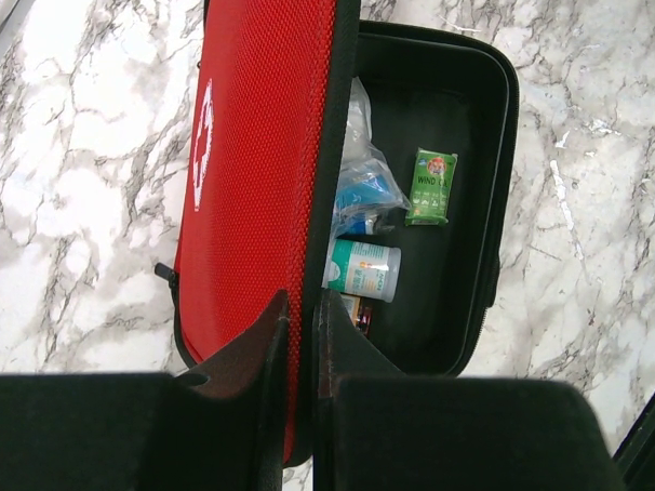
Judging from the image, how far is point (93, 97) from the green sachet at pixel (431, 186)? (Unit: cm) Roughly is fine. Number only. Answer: 35
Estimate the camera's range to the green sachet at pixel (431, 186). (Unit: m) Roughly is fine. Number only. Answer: 0.35
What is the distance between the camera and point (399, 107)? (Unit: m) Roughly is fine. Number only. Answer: 0.38
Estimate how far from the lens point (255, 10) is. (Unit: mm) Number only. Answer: 150
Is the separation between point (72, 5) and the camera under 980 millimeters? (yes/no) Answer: yes
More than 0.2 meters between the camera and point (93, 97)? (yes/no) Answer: yes
